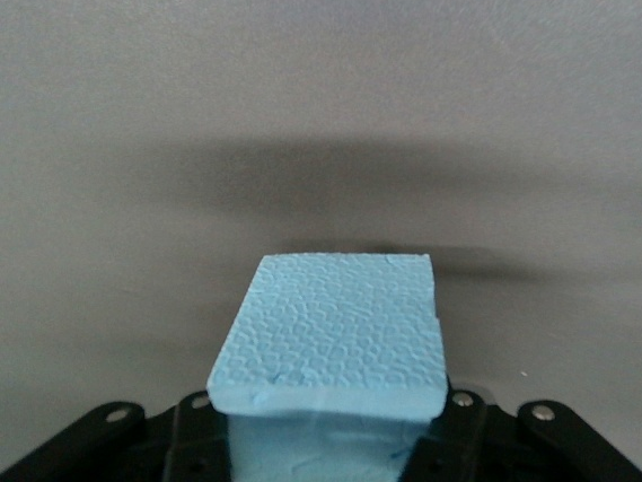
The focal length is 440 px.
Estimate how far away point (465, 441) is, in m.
0.096
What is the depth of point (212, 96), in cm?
17.9
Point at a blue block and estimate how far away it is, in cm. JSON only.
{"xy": [334, 332], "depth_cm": 11.4}
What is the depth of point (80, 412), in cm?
25.4
